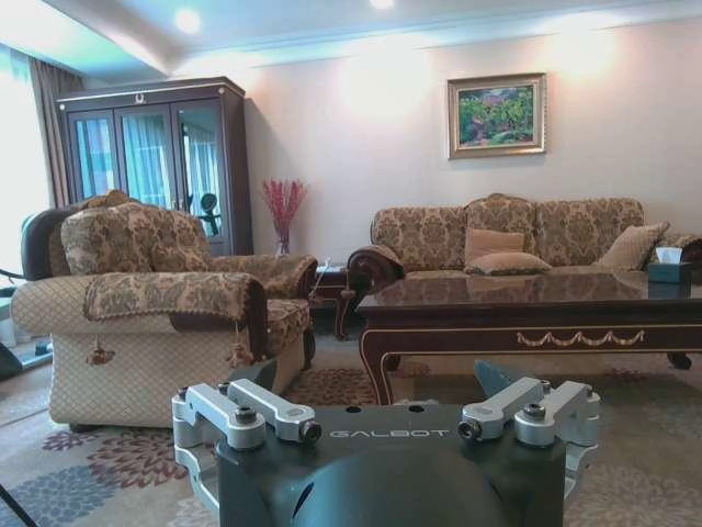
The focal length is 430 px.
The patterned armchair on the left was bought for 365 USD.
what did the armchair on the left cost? The armchair on the left cost 365 USD.
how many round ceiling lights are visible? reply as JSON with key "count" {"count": 2}
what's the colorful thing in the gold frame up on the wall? a landscape painting
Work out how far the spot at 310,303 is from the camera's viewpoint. ~276 centimetres
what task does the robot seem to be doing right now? no clear task, gripper looks empty
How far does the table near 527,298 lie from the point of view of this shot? ~172 centimetres
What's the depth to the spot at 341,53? ~378 centimetres
